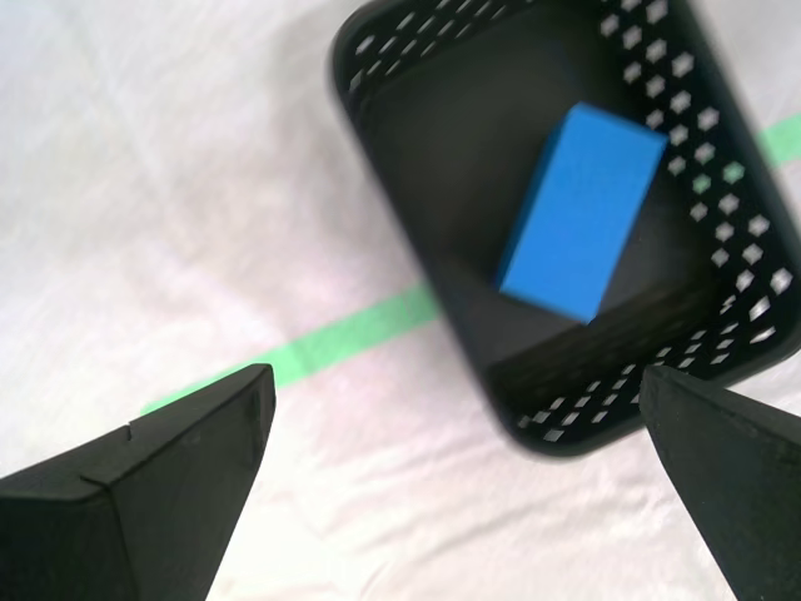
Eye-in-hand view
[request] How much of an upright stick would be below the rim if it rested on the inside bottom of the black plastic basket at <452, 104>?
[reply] 5 cm
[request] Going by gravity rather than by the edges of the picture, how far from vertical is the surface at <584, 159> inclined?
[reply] 89°
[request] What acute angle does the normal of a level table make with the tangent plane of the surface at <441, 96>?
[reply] 90°
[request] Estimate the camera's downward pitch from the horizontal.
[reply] 86°
